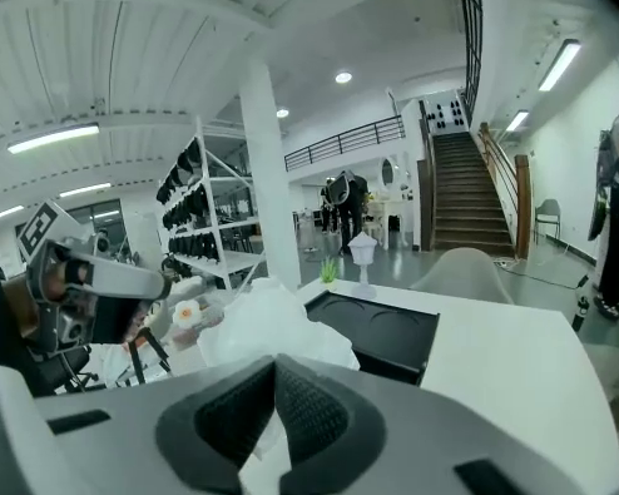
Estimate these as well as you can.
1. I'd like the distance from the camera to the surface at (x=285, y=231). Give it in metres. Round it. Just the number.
1.7
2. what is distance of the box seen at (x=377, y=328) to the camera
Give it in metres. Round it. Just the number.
0.3
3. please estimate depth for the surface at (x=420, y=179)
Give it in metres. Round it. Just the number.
2.4
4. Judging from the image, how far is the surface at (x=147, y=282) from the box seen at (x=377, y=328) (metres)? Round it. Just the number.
0.3
